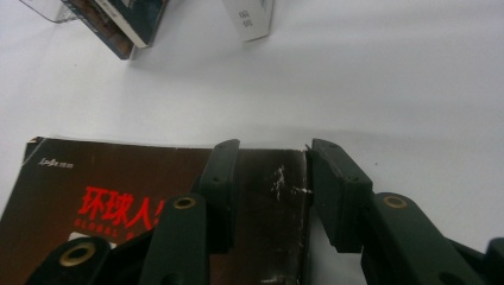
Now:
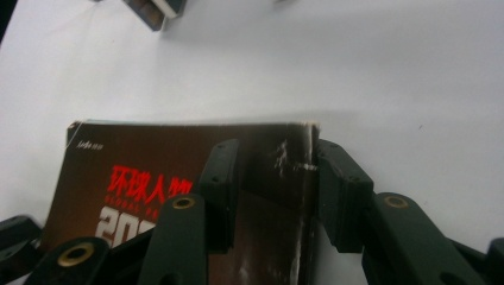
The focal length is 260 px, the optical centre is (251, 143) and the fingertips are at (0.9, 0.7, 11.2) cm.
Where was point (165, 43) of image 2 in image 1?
[134, 72]
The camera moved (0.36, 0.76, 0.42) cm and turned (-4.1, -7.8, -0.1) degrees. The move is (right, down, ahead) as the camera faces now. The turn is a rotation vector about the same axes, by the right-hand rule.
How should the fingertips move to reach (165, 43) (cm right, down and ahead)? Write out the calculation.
In image 1: (134, 72)
Lens distortion: small
With the camera's turn undone = (134, 72) rotated by (4.1, 7.8, 0.1) degrees = (172, 56)
Disparity in y = 56 - 43 = 13 px
Pixels from centre = 56 - 143 = -87 px
Depth = (focal length · move down - pixels from centre · move ahead) / disparity = (260 · 0.76 - (-87) · 0.42) / 13 = (197.6 - (-36.54)) / 13 = 234.14 / 13 = 18.0 cm
Right of the camera = (x - centre x) · depth / focal length = (165 - 251) · 18.0 / 260 = -6.0 cm
Down from the camera = (y - centre y) · depth / focal length = (43 - 143) · 18.0 / 260 = -6.9 cm
From the fingertips = (right, down, depth) - fingertips = (-6.0, -6.9, 18.0) - (0.9, 0.7, 11.2) = (-6.9, -7.6, 6.8) cm
Between the fingers? no
